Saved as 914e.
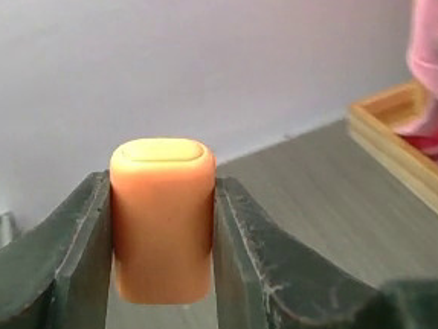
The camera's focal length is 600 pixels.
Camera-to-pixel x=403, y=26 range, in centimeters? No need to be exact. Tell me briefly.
Looking through the camera, pixel x=403, y=26 is about 90 cm away.
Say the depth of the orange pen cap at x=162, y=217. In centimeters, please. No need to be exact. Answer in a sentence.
The camera is separated from the orange pen cap at x=162, y=217 by 13 cm.
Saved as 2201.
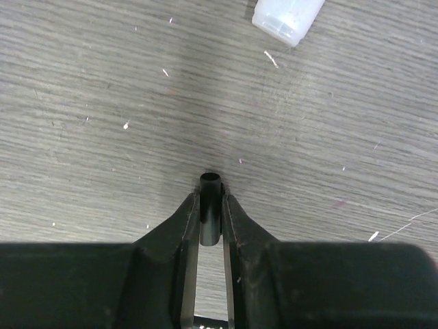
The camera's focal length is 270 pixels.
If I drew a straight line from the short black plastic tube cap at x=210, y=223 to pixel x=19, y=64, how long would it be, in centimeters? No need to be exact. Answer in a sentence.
In the real scene, the short black plastic tube cap at x=210, y=223 and pixel x=19, y=64 are separated by 12 cm, point to point.
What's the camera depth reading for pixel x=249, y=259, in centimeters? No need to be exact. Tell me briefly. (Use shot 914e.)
The camera is separated from pixel x=249, y=259 by 9 cm.
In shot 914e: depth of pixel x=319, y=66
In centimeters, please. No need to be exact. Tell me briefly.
Looking through the camera, pixel x=319, y=66 is about 89 cm away.
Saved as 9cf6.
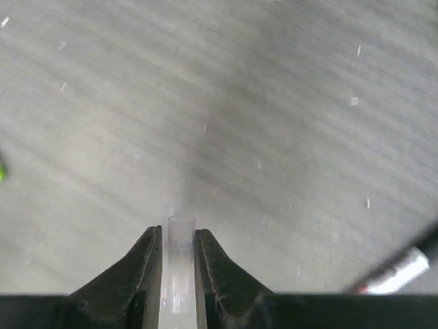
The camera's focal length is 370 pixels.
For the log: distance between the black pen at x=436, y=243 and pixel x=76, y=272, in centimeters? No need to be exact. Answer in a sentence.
From the black pen at x=436, y=243 to pixel x=76, y=272 it is 20 cm.
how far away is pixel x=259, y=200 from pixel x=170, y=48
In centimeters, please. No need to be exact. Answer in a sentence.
A straight line from pixel x=170, y=48 to pixel x=259, y=200 would be 10 cm long.
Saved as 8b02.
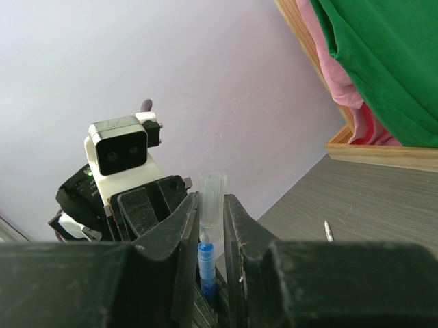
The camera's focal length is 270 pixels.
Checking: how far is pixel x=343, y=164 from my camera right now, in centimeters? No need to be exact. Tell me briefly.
The z-distance from the camera to pixel x=343, y=164 is 75 cm.
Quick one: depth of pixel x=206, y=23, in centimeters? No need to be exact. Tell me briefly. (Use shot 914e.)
Pixel x=206, y=23 is at a depth of 80 cm.
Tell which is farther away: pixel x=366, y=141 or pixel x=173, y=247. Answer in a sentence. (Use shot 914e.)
Seen from the camera, of pixel x=366, y=141 and pixel x=173, y=247 the further one is pixel x=366, y=141.
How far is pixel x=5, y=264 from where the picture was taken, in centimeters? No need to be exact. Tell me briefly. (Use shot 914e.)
Measured from the camera, pixel x=5, y=264 is 9 cm away.
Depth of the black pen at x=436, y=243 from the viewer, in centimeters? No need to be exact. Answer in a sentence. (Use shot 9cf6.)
Measured from the camera, the black pen at x=436, y=243 is 19 cm away.
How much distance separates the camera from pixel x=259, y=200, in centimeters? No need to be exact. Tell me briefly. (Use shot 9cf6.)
The depth of pixel x=259, y=200 is 21 cm.
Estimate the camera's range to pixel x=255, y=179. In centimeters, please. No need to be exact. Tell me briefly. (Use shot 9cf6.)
The depth of pixel x=255, y=179 is 21 cm.
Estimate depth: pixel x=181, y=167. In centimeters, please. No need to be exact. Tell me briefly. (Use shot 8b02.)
The camera is separated from pixel x=181, y=167 by 79 cm.
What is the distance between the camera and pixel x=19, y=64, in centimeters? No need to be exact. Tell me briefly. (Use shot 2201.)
The depth of pixel x=19, y=64 is 12 cm.
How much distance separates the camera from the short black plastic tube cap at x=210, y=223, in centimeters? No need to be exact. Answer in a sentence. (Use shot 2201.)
The range from the camera to the short black plastic tube cap at x=210, y=223 is 14 cm.
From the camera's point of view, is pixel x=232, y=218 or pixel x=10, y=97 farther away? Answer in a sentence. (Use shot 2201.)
Comparing how far pixel x=10, y=97 and pixel x=232, y=218 are from the camera, the farther is pixel x=10, y=97.
